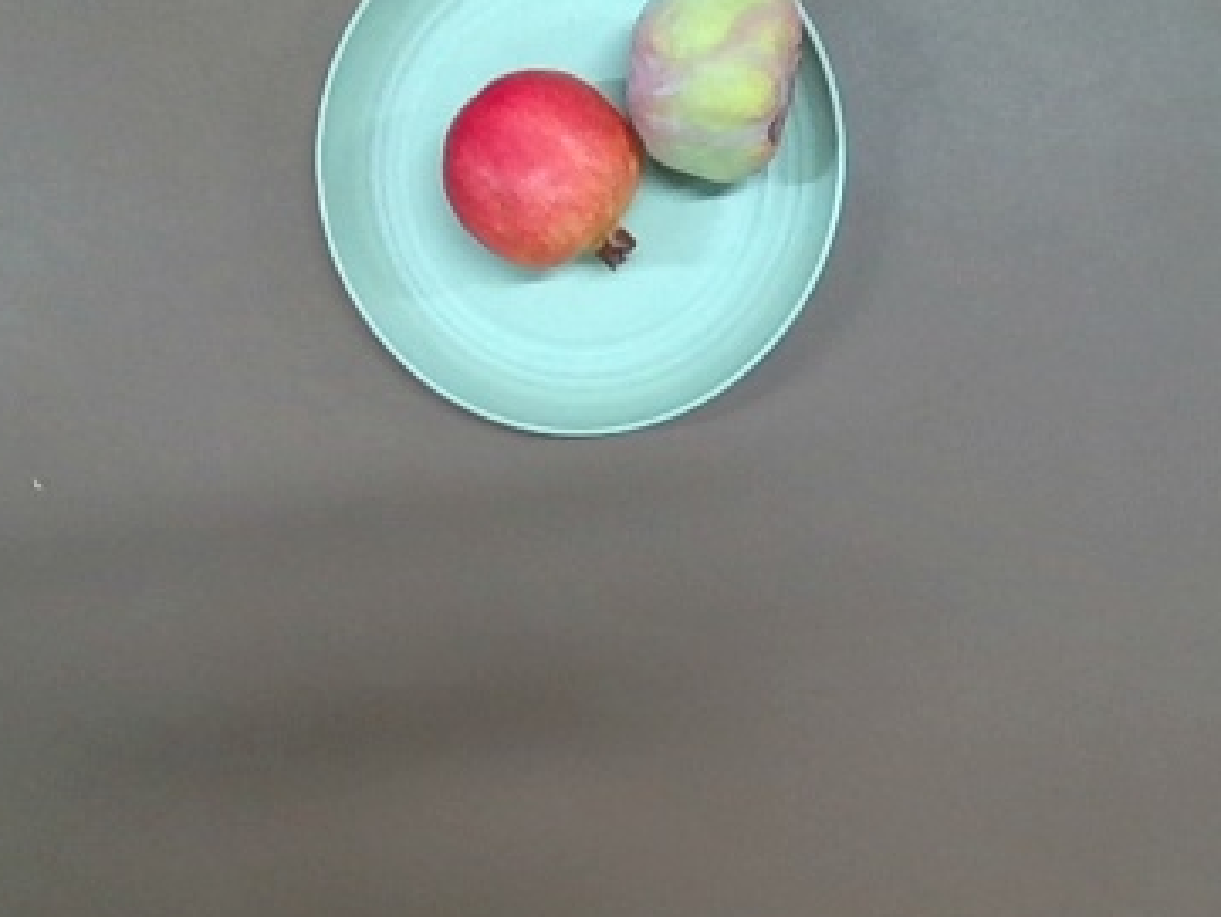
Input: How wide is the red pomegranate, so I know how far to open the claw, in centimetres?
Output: Probably around 7.9 cm.
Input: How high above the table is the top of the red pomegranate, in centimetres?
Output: It reaches 7.1 cm.
